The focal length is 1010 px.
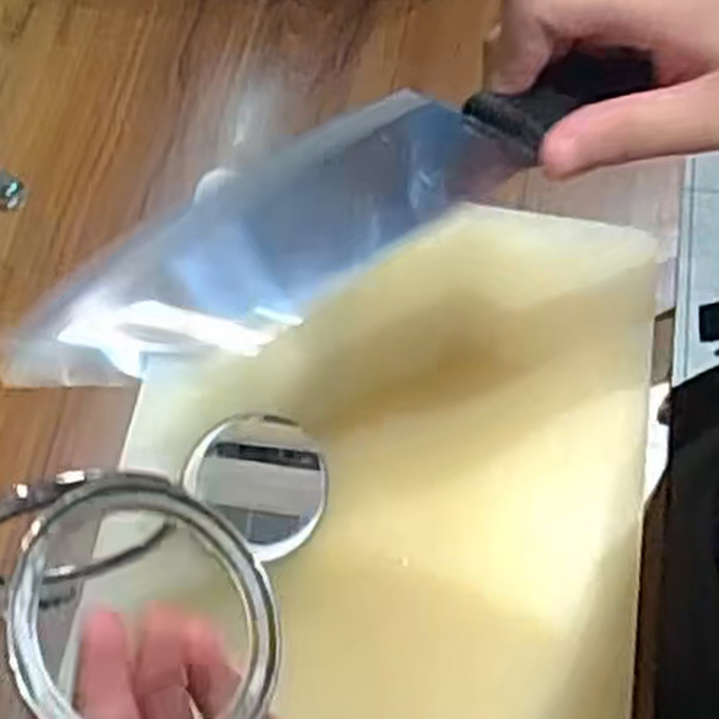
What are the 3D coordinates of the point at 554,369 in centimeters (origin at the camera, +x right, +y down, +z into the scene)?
(9.7, 0.3, 51.9)

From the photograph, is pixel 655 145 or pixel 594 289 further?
pixel 594 289

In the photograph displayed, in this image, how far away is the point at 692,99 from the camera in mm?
292

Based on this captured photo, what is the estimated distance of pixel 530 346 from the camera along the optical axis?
521 mm

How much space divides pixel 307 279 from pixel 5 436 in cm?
31.5

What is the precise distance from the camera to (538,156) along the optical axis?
0.29 meters

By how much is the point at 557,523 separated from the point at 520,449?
39 millimetres

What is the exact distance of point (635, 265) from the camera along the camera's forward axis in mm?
532

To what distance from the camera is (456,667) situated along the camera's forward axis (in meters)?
0.47

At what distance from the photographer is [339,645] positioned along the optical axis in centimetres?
47.2

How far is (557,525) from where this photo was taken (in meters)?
0.49

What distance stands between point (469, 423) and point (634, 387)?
0.08m

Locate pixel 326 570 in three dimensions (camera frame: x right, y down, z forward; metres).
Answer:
(-0.016, 0.094, 0.484)

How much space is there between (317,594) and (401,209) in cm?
23.9

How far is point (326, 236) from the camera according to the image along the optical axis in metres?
0.30

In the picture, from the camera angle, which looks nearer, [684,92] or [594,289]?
[684,92]

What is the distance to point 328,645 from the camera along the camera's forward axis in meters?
0.47

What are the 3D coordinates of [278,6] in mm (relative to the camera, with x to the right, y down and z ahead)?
(-50, -219, 600)

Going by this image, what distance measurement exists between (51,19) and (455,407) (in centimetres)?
33.8

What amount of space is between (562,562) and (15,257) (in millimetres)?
320
